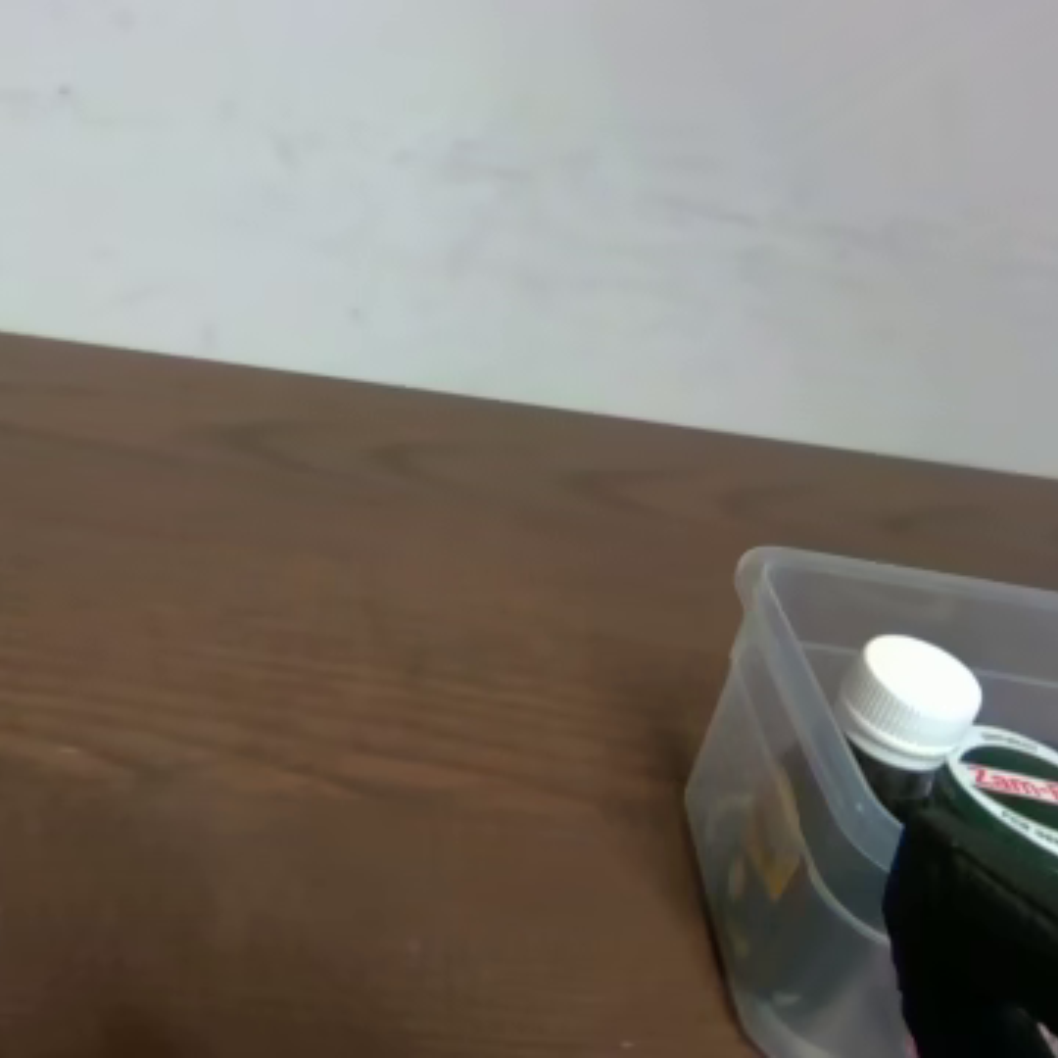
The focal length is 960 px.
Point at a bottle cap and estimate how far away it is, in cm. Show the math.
Position in the image: (912, 689)
Edges: (872, 757), (940, 650)
Apparent span = √((940 - 872)² + (757 - 650)²) = 127 px
Physical span ≈ 3.3 cm
Distance from the camera = focal length × physical span / apparent span = 960 × 3.3 / 127 = 24.9 cm
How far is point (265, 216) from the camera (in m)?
0.563
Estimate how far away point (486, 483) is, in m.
0.532
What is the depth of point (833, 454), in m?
0.649
